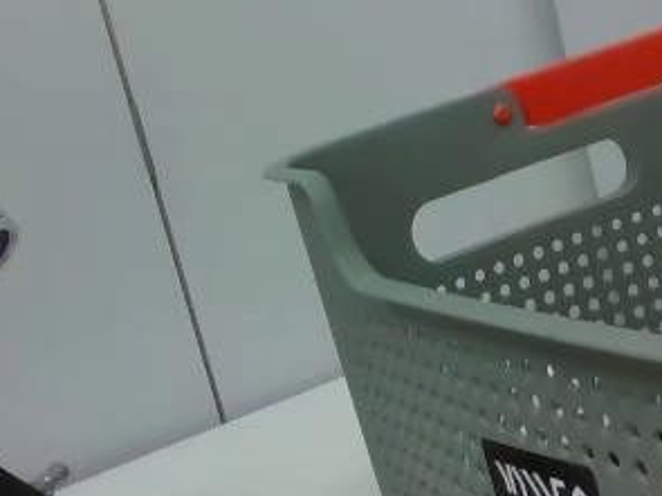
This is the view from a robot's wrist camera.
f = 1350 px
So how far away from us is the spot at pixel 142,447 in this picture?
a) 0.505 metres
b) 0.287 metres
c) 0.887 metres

c)

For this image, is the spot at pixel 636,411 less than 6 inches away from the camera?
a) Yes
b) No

b)

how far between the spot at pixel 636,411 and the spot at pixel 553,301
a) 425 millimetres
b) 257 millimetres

b)

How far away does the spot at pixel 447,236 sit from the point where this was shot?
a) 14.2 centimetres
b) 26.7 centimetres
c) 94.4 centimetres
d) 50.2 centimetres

c)

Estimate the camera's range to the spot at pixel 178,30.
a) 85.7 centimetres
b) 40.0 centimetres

a)

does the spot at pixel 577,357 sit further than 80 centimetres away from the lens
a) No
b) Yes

a)

